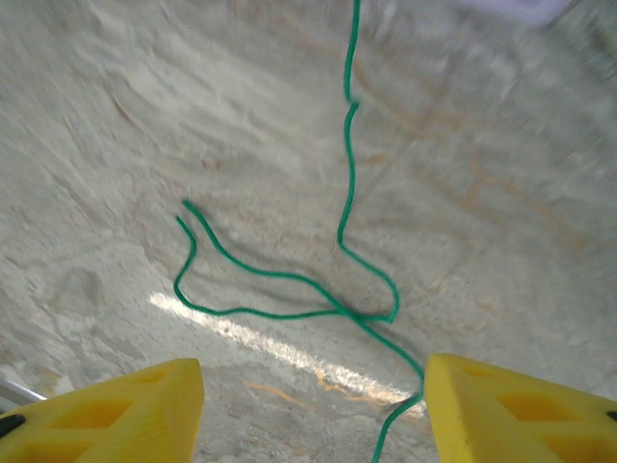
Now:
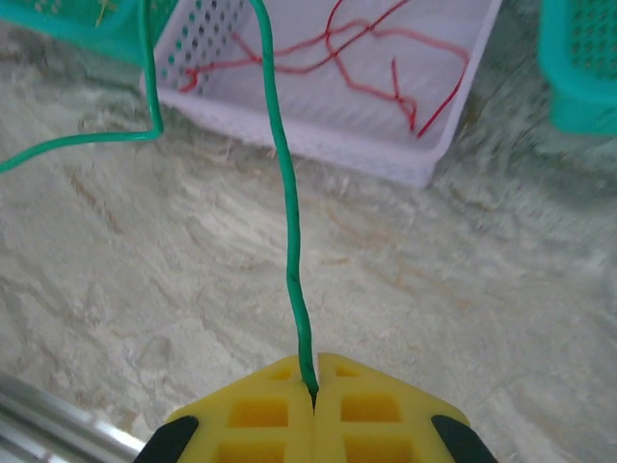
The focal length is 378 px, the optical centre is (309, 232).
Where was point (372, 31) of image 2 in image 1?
out of view
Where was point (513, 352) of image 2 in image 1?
out of view
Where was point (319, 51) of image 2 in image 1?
out of view
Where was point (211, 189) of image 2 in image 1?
[145, 21]
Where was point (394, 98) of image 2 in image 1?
out of view
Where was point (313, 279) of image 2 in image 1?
[325, 188]
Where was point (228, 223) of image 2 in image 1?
[178, 85]
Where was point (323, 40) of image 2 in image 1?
out of view
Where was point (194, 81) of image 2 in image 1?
out of view
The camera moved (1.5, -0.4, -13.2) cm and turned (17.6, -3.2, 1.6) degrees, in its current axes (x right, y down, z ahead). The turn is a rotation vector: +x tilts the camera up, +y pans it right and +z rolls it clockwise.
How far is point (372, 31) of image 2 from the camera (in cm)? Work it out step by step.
Same point in image 1: out of view, so can't triangulate
Estimated depth ~ 36.0 cm
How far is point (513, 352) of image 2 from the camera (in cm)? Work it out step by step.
Same point in image 1: out of view, so can't triangulate
Estimated depth ~ 26.9 cm
